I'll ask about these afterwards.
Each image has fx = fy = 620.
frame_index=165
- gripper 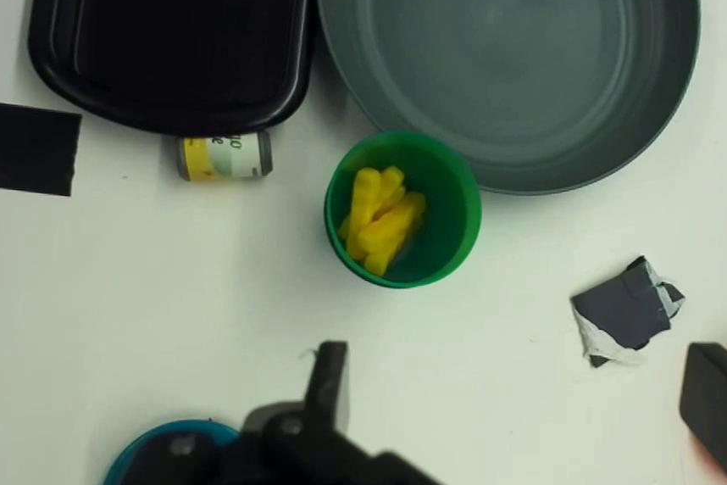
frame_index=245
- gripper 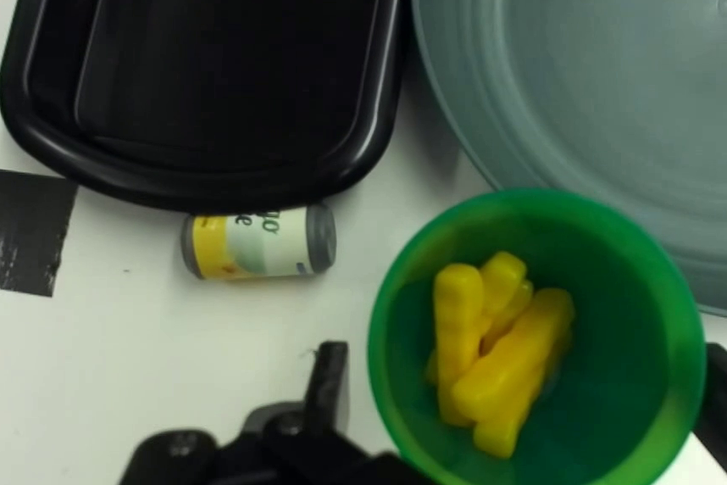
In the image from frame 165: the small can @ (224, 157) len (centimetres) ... 5
